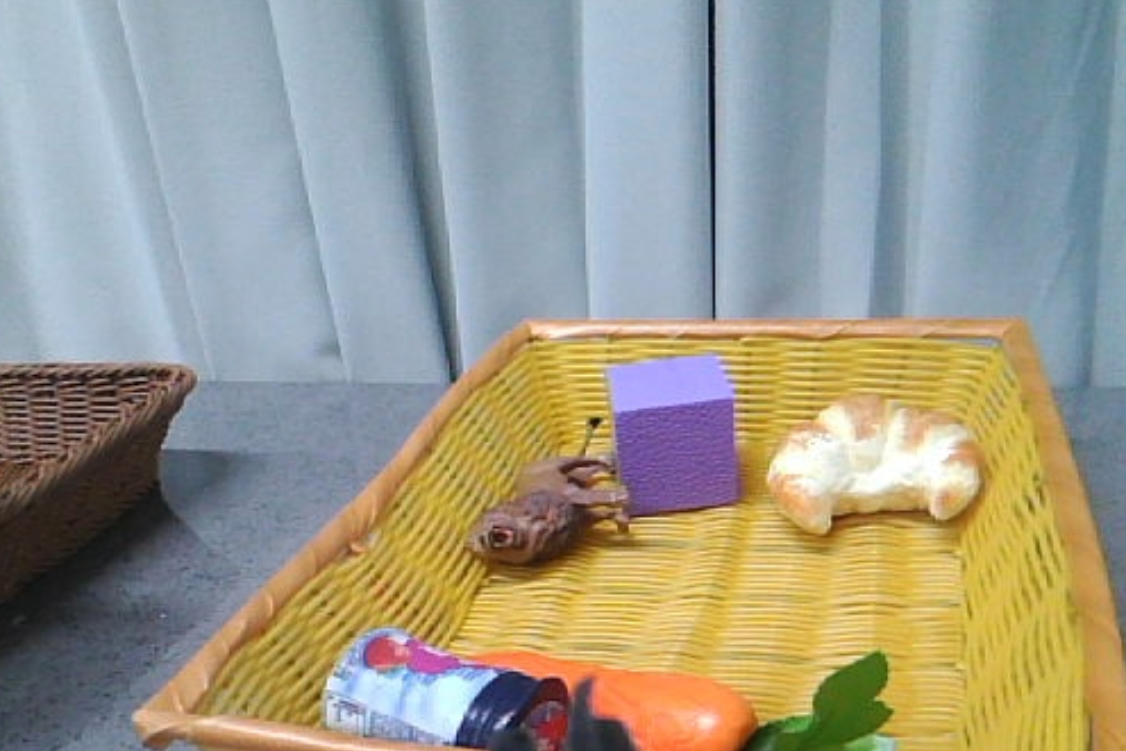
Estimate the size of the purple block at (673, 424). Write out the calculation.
Physical size ≈ 8.0 cm
Edges: (666, 358), (684, 509)
Size in pixels = √((684 - 666)² + (509 - 358)²) = 152 px
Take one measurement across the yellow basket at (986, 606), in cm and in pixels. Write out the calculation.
Physical size ≈ 29.7 cm
Edges: (245, 605), (1110, 599)
Size in pixels = √((1110 - 245)² + (605 - 599)²) = 865 px
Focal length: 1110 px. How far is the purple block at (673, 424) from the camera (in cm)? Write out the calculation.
Distance from the camera = focal length · physical size / size in pixels = 1110 · 8.0 / 152 = 58.4 cm
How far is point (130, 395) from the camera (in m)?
0.680
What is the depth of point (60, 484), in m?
0.554
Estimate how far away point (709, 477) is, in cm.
56.0
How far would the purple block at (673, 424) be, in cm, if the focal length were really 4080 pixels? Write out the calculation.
Distance from the camera = focal length · physical size / size in pixels = 4080 · 8.0 / 152 = 214.7 cm
